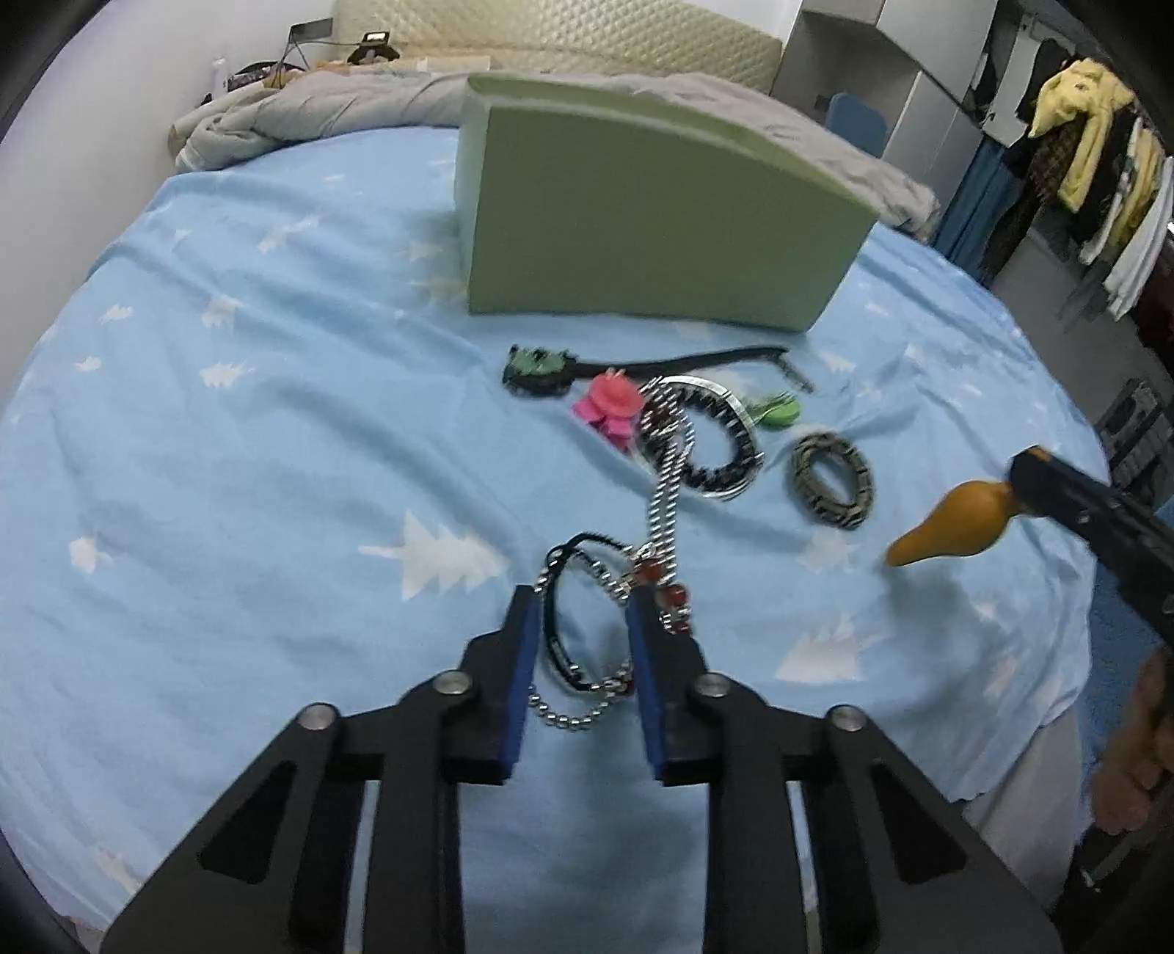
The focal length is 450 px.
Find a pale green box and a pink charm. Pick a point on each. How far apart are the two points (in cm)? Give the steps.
Pale green box: at (593, 200), depth ≈ 17.4 cm
Pink charm: at (613, 402), depth ≈ 18.1 cm
Offset across the image ≈ 9.4 cm
Depth offset = 18.1 - 17.4 = 0.7 cm
Distance = √(offset across the image² + depth offset²) = √(9.4² + 0.7²) = 9.4 cm
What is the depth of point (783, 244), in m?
0.21
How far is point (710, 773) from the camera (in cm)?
6.4
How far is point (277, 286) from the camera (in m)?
0.20
